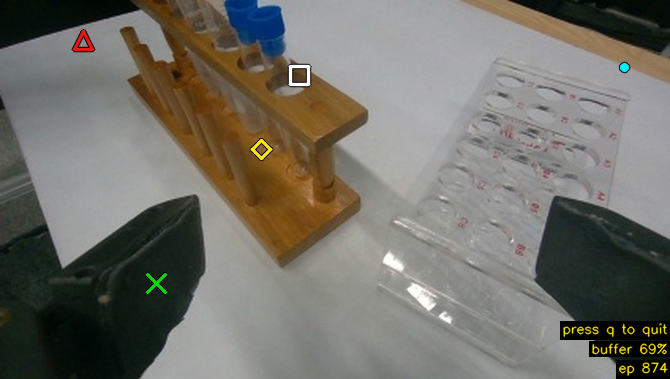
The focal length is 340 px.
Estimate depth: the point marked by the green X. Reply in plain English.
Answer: About 6.6 cm from the camera.
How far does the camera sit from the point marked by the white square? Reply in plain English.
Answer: It's about 19.2 cm away.
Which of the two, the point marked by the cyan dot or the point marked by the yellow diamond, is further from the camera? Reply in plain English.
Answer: Farther: the point marked by the cyan dot
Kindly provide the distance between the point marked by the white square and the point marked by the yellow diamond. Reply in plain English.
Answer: That's roughly 7.8 cm.
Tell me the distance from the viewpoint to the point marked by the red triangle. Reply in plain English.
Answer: It's roughly 38.7 cm from the lens.
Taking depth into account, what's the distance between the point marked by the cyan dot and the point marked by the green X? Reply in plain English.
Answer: Roughly 46.0 cm.
